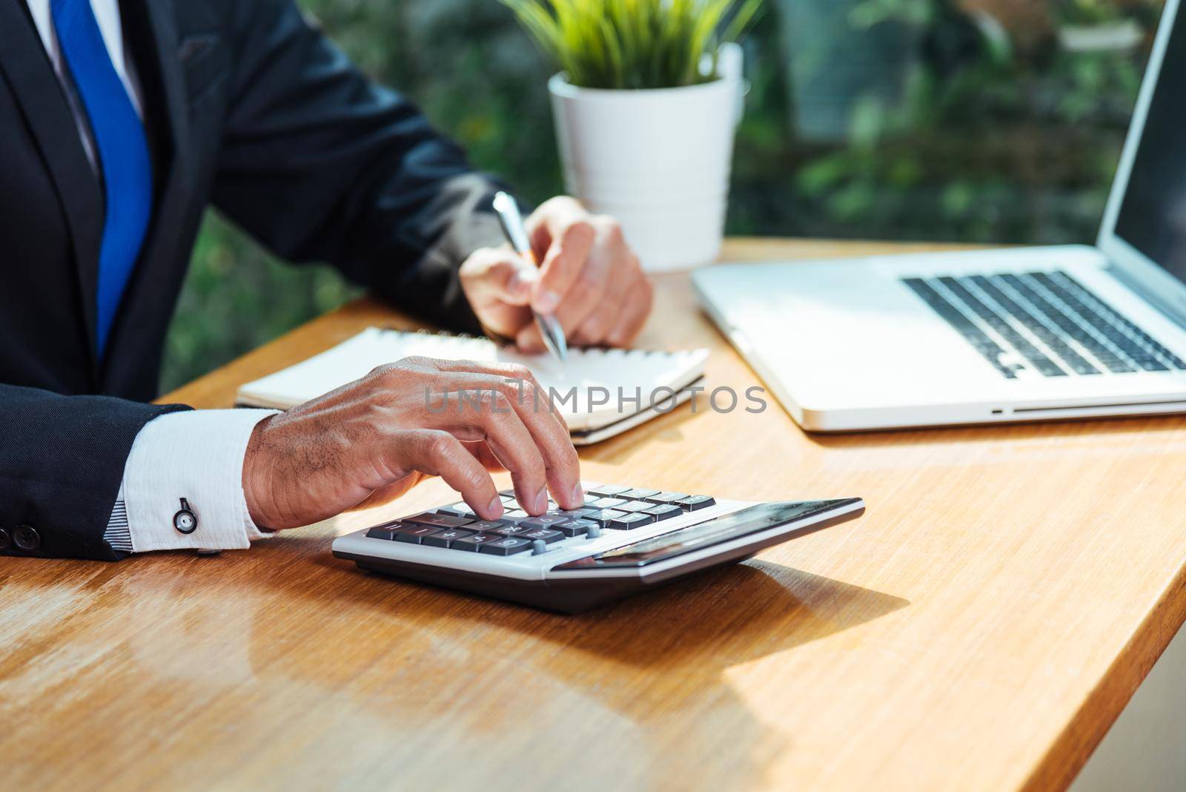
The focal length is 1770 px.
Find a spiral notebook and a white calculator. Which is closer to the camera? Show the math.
Spiral notebook: pixel (572, 384), depth ≈ 92.6 cm
White calculator: pixel (582, 543), depth ≈ 74.2 cm
Compare the depths: 74.2 < 92.6
Closer to the camera: white calculator
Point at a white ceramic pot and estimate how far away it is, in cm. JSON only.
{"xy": [655, 160], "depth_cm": 115.5}
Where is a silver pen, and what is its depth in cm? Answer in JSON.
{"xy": [528, 255], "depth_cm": 102.4}
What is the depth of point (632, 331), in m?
1.018
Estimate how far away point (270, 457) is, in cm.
79.6
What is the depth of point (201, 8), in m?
1.126
